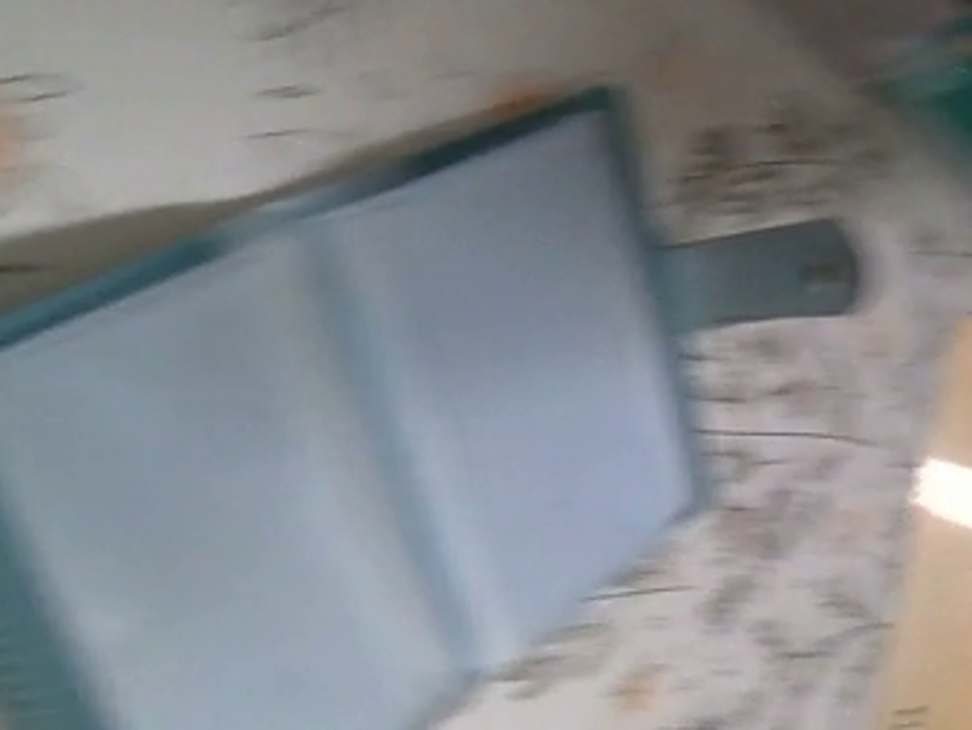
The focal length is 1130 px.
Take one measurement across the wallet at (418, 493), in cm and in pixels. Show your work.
Physical span ≈ 9.7 cm
Edge pixels: (299, 198), (490, 671)
Span in pixels = √((490 − 299)² + (671 − 198)²) = 510 px
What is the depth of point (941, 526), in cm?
14.3
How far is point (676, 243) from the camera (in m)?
0.263
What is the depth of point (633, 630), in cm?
26.9
